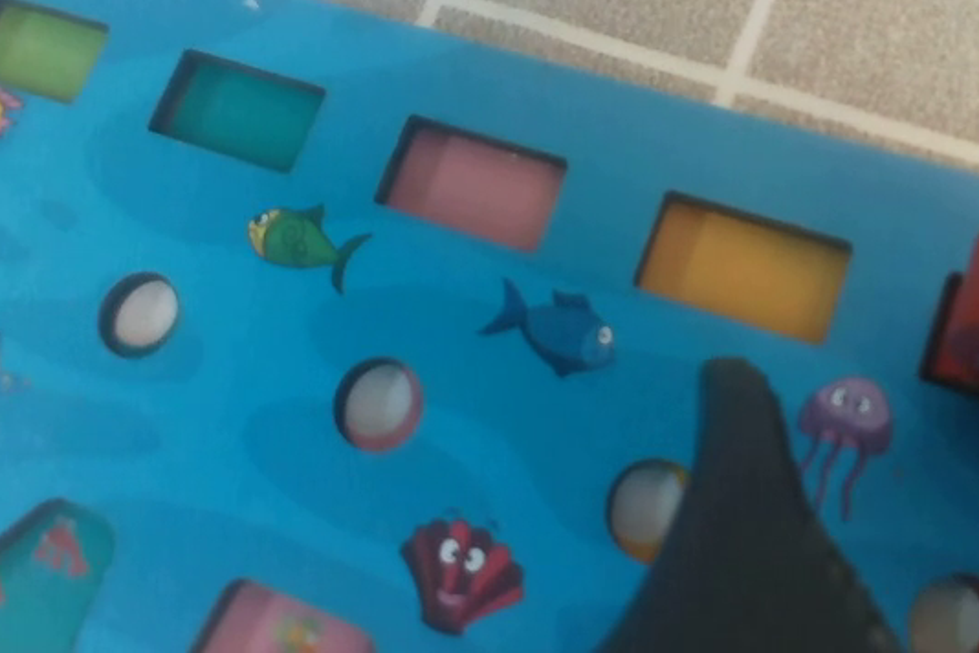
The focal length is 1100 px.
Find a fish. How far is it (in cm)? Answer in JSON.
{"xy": [563, 331], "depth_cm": 14.6}
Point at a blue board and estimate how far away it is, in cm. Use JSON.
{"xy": [202, 446], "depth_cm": 15.2}
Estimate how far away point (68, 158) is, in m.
0.17
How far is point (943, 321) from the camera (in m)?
0.14
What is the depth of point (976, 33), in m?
0.15
